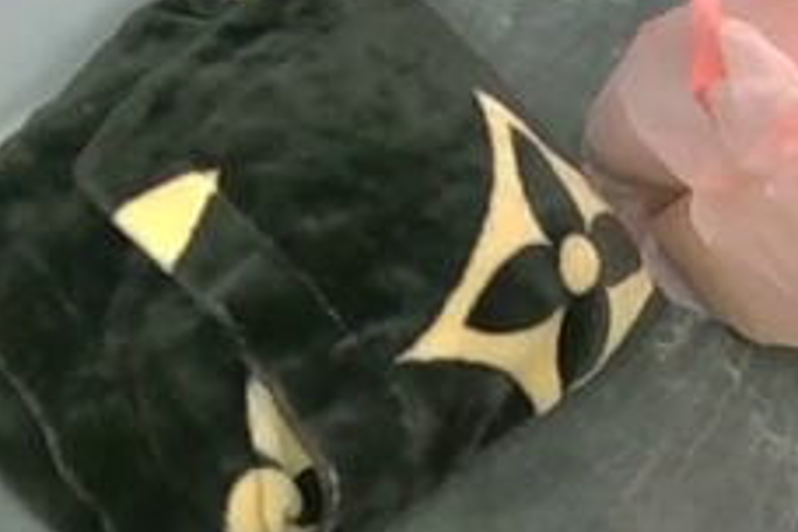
How broad is the plush black cloth (inches)?
Answer: 10.5 inches
What's the depth to the plush black cloth (inches)?
Answer: 21.3 inches
